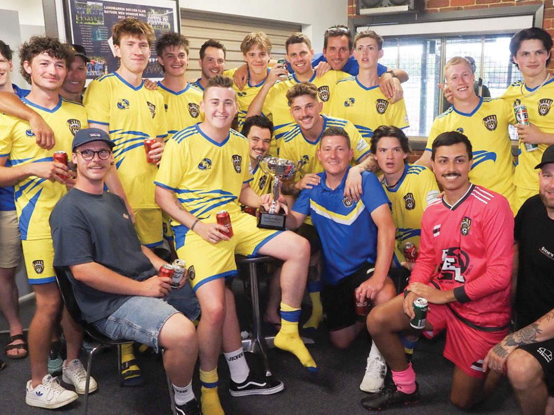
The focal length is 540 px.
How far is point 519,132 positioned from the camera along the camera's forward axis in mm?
3460

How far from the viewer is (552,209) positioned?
2.54m

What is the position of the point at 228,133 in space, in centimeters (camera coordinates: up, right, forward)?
(44, -29, 327)

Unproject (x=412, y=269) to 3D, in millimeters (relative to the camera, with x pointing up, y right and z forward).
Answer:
(-360, 785, 3116)

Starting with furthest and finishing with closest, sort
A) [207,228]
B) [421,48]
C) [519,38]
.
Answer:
1. [421,48]
2. [519,38]
3. [207,228]

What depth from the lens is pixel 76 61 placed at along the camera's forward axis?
352 cm

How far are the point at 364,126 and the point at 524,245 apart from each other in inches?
70.3

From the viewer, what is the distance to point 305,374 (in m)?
3.33

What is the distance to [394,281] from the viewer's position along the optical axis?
367cm

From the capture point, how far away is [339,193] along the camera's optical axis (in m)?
3.36

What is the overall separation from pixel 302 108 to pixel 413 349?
1722mm

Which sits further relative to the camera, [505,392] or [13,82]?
[13,82]

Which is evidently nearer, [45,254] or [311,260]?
[45,254]

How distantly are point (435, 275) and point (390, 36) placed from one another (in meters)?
4.50

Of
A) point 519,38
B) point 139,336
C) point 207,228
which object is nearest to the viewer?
point 139,336

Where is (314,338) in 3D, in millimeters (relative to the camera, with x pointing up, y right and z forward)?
(-911, 263, 3774)

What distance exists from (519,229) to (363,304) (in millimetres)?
954

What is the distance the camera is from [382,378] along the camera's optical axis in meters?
3.08

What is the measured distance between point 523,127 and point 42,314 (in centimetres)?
308

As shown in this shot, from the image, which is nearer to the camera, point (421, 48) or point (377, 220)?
point (377, 220)

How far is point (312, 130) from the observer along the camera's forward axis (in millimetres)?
3707

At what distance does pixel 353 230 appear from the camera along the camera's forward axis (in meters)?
3.33

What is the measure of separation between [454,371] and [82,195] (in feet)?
7.01
